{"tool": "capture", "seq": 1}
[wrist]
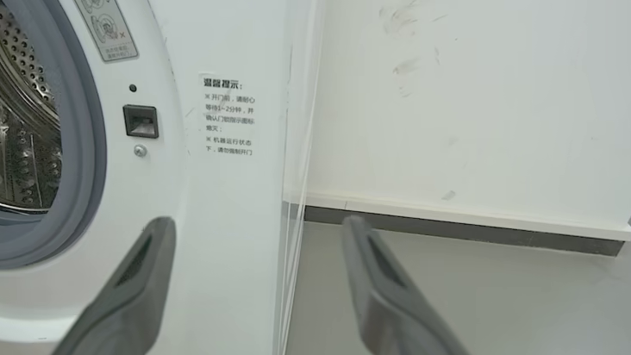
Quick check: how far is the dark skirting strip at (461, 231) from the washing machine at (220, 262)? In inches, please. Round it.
31 in.
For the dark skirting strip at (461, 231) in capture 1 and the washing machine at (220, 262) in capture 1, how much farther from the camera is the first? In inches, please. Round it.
27 in.
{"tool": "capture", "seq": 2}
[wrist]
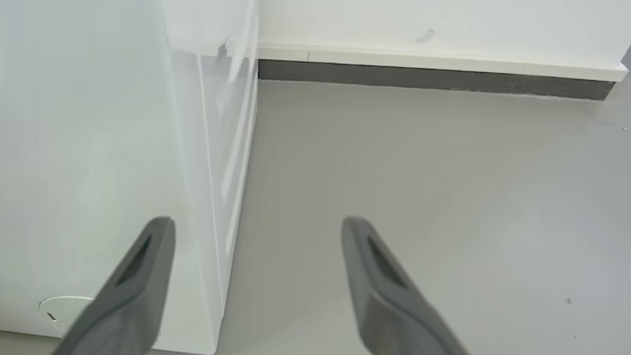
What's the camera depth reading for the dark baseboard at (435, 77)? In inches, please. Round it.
35 in.
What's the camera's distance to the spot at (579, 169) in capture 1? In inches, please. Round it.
35 in.
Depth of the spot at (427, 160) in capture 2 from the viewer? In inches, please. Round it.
29 in.
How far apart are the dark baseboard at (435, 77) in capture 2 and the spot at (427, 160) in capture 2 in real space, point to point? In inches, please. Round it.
8 in.
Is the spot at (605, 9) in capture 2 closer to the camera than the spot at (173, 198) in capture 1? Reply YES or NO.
NO.
